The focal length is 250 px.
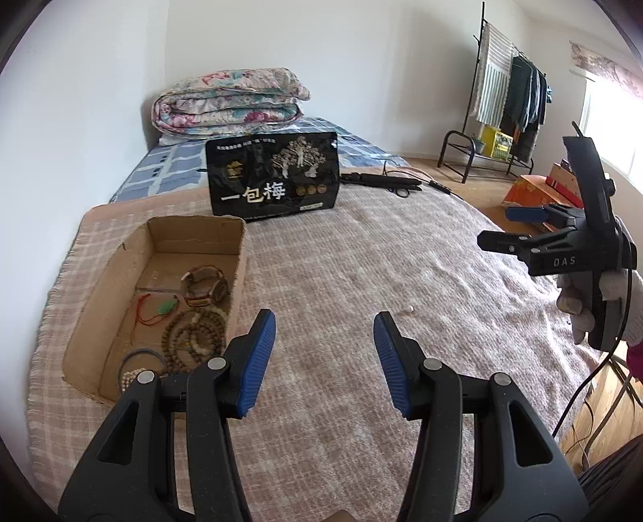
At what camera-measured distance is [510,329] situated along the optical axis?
0.898 feet

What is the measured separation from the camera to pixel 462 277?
352 mm

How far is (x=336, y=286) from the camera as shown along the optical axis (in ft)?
1.050

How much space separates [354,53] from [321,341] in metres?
1.831

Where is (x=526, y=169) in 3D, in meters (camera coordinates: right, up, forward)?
(2.554, 1.052, 2.179)

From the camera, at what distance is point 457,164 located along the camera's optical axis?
80.40 inches

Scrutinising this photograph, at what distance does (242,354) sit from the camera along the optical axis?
82 millimetres

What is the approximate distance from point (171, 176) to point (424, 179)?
2.496ft

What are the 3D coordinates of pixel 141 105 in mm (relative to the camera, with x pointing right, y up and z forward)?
(-775, 631, 701)

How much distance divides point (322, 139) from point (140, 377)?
431 millimetres

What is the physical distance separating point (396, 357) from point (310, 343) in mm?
184

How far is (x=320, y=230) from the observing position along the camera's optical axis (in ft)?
1.368

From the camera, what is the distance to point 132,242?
26.9cm

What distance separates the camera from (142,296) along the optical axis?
259mm

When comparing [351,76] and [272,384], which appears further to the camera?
[351,76]

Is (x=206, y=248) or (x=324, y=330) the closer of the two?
(x=324, y=330)
